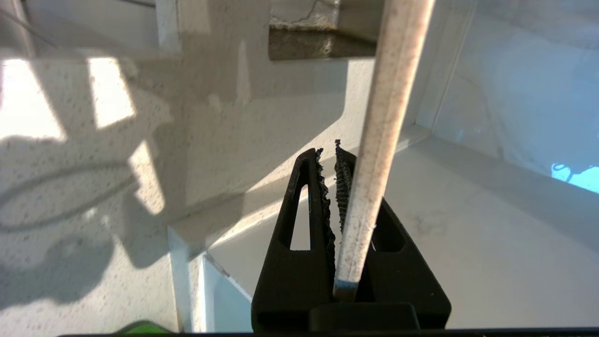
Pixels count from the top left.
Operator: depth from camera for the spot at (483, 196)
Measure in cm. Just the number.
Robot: 50.7
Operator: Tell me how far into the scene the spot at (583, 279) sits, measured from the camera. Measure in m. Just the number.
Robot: 0.366
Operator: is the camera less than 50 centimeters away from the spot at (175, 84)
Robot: yes
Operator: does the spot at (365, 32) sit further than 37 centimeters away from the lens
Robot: yes
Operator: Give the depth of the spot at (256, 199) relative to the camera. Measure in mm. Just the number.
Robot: 386
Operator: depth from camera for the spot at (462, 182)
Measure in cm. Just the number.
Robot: 54.1
